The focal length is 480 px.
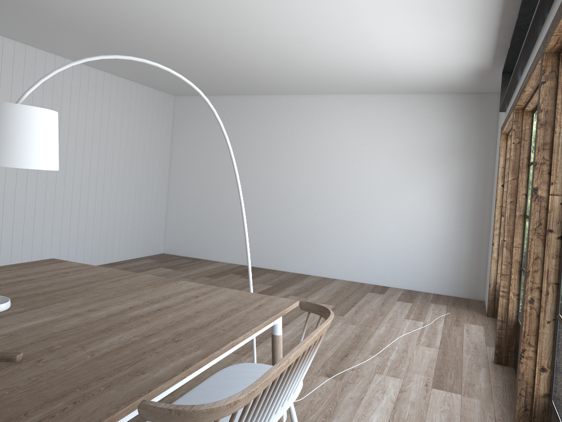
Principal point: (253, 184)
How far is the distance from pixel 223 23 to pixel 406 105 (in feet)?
11.9

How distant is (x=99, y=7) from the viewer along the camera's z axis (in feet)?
14.2

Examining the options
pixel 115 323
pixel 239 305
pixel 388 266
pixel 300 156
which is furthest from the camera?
pixel 300 156

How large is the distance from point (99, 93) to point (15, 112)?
16.5ft

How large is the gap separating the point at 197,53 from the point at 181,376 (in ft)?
15.1

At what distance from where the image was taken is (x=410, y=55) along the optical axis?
5.13 meters

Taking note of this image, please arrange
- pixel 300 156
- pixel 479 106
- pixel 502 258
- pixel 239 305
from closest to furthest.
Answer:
pixel 239 305 → pixel 502 258 → pixel 479 106 → pixel 300 156

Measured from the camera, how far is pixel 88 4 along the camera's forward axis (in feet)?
13.9

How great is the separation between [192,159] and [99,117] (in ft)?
6.52

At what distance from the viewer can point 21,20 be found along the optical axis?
486 cm

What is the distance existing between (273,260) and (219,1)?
15.8 ft

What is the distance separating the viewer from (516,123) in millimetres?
4111

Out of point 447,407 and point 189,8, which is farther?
point 189,8

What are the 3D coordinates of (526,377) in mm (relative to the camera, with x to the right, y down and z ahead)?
(1411, 990, 2500)

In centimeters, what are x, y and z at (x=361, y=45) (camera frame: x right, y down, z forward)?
(109, -141, 489)

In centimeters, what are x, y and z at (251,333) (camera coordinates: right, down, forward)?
(-1, 65, 213)

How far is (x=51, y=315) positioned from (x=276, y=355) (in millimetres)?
1199

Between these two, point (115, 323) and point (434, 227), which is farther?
point (434, 227)

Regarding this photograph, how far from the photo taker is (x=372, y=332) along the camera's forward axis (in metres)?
4.80

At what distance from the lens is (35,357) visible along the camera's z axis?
1651mm

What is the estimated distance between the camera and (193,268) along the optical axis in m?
7.46

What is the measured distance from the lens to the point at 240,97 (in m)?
8.19

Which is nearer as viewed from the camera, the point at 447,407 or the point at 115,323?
the point at 115,323
